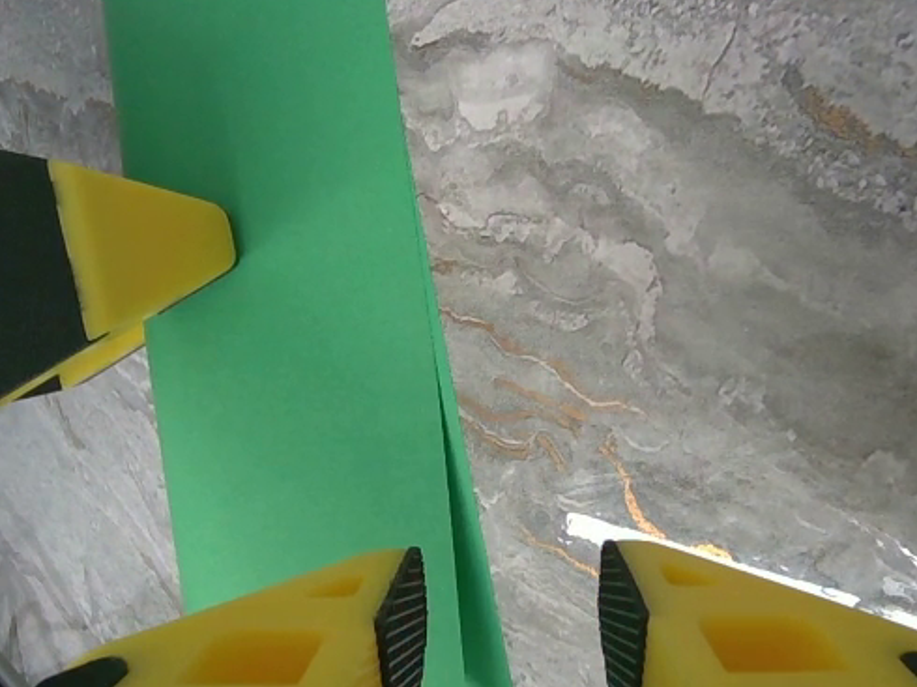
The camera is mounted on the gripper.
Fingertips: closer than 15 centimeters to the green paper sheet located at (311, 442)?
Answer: yes
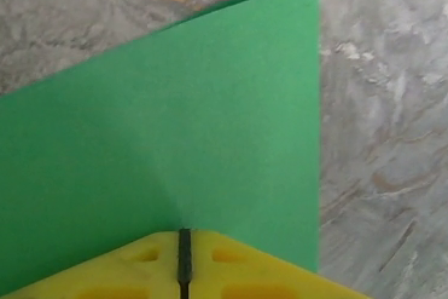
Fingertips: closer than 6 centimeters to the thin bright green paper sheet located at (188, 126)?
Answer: yes
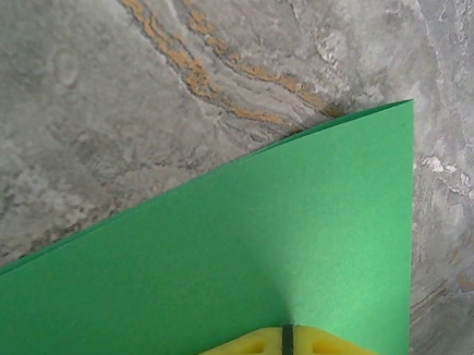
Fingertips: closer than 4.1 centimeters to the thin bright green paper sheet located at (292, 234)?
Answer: yes
